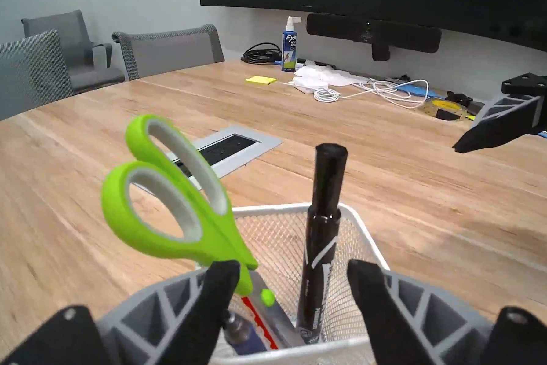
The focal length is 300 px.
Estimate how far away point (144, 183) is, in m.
0.125
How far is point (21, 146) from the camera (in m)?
0.462
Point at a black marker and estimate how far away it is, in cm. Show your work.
Location: (323, 219)
Endpoints: (305, 242), (335, 245)
Apparent size = sqrt((335 - 305)**2 + (245 - 242)**2) = 30 px
Physical size ~ 1.6 cm
Distance = focal length * physical size / apparent size = 300 * 1.6 / 30 = 16.0 cm
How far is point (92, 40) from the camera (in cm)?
202.4
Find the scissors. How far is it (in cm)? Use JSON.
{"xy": [212, 238], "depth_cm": 14.0}
